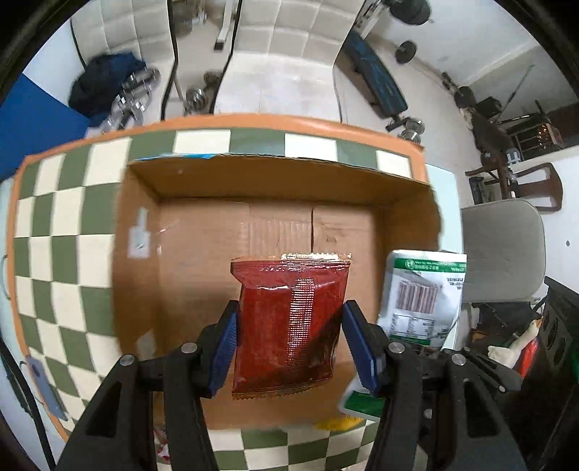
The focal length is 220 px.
Operator: Estimate the real-world distance between the spot at pixel <303, 351> and the spot at pixel <442, 280>. (Unit: centimeters) Round it.
Robot: 9 centimeters.
Operator: The spot at pixel <442, 280> or the spot at pixel <270, 109>: which one is farther away from the camera?
Robot: The spot at pixel <270, 109>.
Operator: Which sits further from the lens, the spot at pixel <303, 351> or the spot at pixel <250, 186>?
Robot: The spot at pixel <250, 186>.
